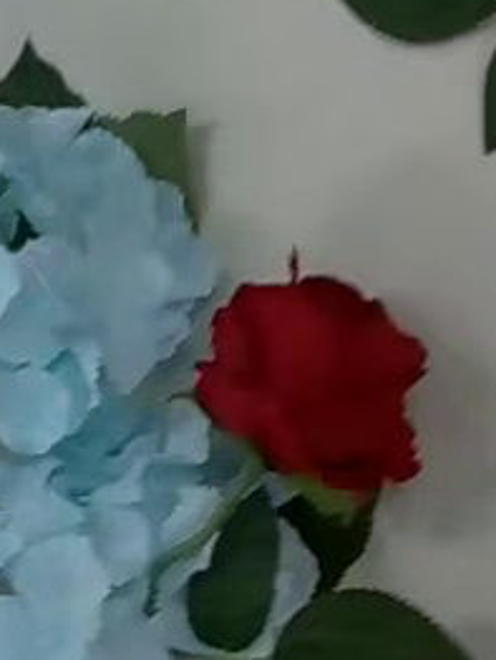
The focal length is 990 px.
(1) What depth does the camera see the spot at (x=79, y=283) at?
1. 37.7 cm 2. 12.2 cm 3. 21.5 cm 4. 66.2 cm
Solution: 1
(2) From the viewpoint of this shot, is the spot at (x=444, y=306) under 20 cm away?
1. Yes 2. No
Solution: 2
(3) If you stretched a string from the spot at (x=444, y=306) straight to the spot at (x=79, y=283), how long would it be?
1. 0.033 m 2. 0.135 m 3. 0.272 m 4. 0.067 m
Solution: 2
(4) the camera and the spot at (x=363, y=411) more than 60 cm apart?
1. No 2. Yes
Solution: 1
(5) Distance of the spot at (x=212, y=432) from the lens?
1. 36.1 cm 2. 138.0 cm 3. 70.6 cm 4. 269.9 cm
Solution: 1
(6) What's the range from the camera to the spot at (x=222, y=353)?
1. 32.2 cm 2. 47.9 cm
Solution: 1
